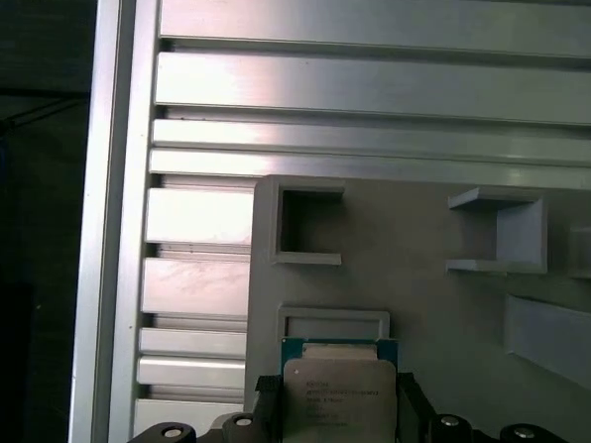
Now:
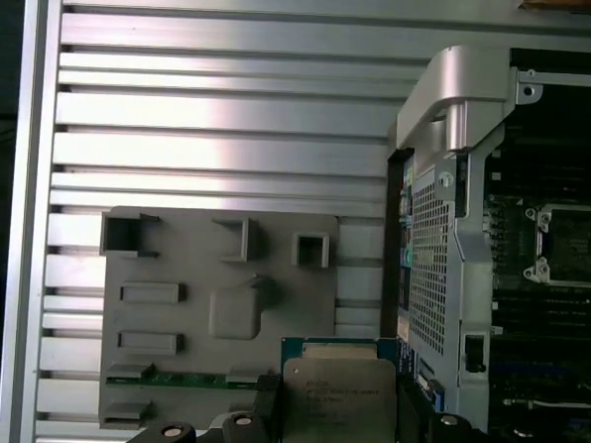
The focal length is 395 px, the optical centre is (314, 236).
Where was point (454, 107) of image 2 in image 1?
out of view
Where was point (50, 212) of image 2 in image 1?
[149, 187]
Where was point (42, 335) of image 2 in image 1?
[137, 396]
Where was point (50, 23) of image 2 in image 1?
out of view
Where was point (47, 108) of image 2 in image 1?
[144, 15]
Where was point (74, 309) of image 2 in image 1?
[192, 352]
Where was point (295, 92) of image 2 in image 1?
out of view
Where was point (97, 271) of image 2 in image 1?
[231, 287]
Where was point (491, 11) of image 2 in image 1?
out of view
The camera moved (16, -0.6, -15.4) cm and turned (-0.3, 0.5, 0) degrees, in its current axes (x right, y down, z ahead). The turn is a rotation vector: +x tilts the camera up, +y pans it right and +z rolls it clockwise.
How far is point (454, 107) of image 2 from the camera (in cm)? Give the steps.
Match in image 1: out of view, so can't triangulate
Depth ~ 22.1 cm
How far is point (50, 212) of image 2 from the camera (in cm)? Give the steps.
Match in image 1: (149, 187)
Lens distortion: small
Without the rotation = (149, 187) rotated by (0.3, -0.5, 0) degrees = (145, 185)
Parallax in x = 145 - 50 = 95 px
Pixels from centre = 145 - 314 = -169 px
Depth = (focal length * move right - pixels from centre * move ahead) / parallax = (395 * 16 - (-169) * (-15.4)) / 95 = (6320 - 2602.6) / 95 = 3717.4 / 95 = 39.1 cm
